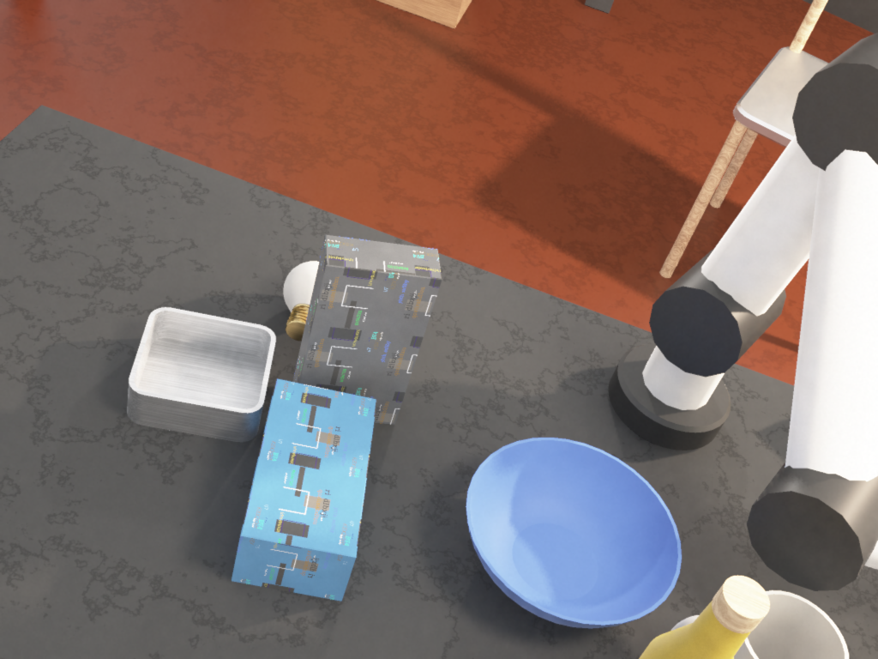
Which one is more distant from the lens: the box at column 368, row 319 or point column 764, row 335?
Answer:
Between the box at column 368, row 319 and point column 764, row 335, the one lying at greater depth is point column 764, row 335.
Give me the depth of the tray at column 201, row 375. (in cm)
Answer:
From the viewpoint of this photo, the tray at column 201, row 375 is 99.3cm away.
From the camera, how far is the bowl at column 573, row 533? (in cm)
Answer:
Along the camera's viewing axis, the bowl at column 573, row 533 is 96.5cm out.
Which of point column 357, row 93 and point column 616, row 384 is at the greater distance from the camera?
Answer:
Of point column 357, row 93 and point column 616, row 384, the one with the larger depth is point column 357, row 93.
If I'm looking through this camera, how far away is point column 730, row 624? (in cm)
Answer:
The scene depth at point column 730, row 624 is 66.5cm.
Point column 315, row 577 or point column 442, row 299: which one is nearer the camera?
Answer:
Comparing how far point column 315, row 577 and point column 442, row 299 are from the camera, the nearer is point column 315, row 577.
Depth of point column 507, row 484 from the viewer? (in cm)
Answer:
The z-distance from the camera to point column 507, row 484 is 95.8cm.
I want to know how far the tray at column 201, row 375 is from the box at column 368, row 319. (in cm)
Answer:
The direct distance between the tray at column 201, row 375 and the box at column 368, row 319 works out to 18.2cm.
